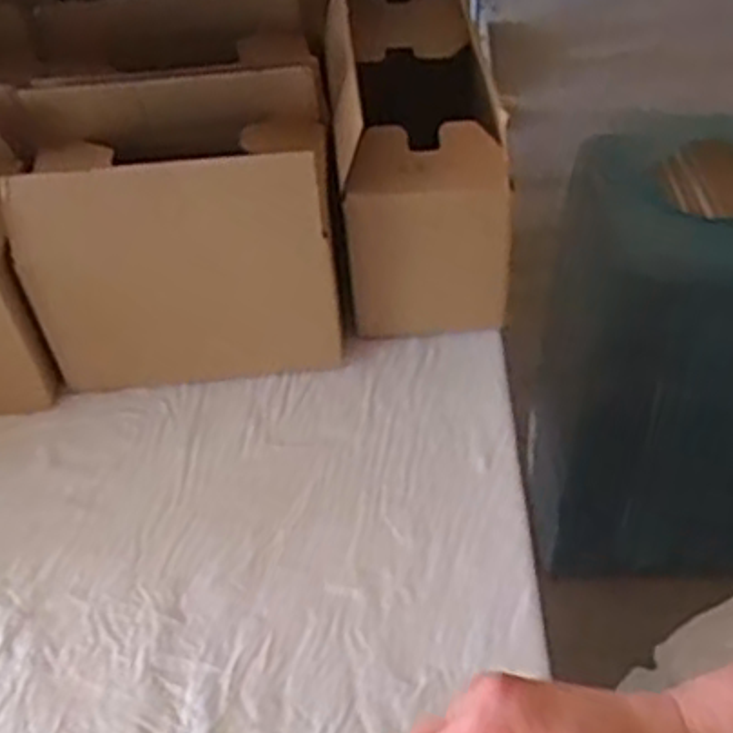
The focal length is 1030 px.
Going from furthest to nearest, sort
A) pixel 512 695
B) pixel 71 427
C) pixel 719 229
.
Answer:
pixel 719 229, pixel 71 427, pixel 512 695

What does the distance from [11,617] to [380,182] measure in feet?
1.36

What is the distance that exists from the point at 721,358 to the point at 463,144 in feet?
1.92

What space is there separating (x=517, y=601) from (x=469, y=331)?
9.70 inches

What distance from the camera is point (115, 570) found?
77.0 cm

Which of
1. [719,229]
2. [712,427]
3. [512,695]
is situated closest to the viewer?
[512,695]

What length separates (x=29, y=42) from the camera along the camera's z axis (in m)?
0.93

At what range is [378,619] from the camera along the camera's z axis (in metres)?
0.73

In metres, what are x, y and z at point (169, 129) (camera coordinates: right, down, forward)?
(-0.158, -0.191, 0.824)

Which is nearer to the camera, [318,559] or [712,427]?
[318,559]

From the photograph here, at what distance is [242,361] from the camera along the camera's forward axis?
86.7 centimetres

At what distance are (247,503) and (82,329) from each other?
0.19 m

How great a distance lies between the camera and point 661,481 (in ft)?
4.62

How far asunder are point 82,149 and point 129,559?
32.9cm

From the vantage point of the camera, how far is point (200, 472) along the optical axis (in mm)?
822

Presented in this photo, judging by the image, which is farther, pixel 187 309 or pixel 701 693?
pixel 187 309

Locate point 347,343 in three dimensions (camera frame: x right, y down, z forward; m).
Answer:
(-0.016, -0.019, 0.872)

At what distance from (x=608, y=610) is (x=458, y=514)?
837 mm

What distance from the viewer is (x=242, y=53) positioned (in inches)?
37.02

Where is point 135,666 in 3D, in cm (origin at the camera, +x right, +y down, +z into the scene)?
(-15.6, 20.3, 72.2)

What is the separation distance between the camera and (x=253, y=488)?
810mm

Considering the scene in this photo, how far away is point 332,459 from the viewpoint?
826 mm
